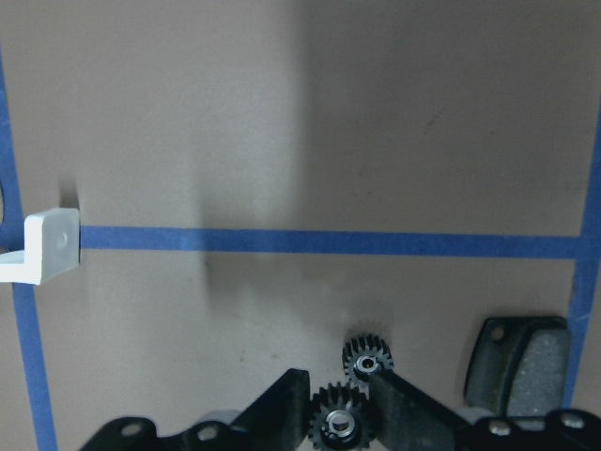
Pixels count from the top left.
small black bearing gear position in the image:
(339, 424)
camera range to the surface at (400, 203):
7 inches.
